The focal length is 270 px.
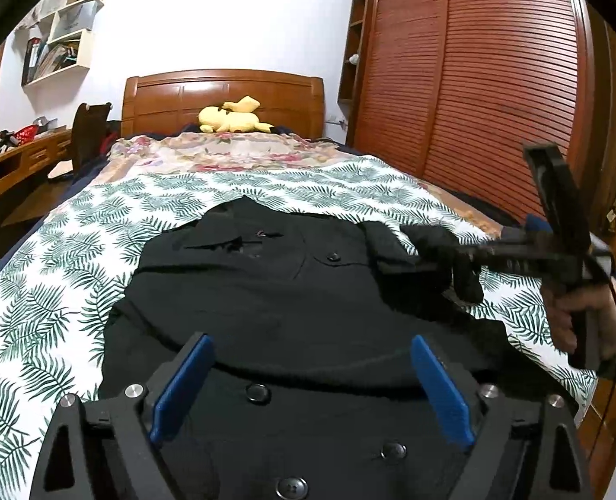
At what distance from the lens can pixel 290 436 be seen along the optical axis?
17.9 cm

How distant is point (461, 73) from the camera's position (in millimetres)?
800

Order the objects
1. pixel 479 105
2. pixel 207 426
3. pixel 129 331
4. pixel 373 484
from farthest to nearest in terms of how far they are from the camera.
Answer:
pixel 479 105, pixel 129 331, pixel 207 426, pixel 373 484

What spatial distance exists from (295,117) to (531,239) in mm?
1841

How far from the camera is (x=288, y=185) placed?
2.681 feet

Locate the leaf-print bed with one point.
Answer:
(50,286)

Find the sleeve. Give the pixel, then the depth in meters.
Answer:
(439, 252), 0.307 meters

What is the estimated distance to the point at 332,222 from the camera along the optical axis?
564 millimetres

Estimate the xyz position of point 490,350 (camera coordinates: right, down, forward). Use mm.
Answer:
(238, 127, 271)

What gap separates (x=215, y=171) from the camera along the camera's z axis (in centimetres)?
93.2

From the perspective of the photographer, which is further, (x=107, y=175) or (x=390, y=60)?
(x=390, y=60)

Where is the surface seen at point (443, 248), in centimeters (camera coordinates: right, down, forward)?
(17.0, -0.3, 30.6)

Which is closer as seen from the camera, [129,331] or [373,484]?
[373,484]

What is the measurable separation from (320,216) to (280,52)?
1686 mm

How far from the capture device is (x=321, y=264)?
0.433 meters

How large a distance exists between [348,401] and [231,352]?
0.420ft

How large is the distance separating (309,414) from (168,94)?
1.894 m

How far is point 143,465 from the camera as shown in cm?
4.1

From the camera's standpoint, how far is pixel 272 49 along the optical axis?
151.8 centimetres
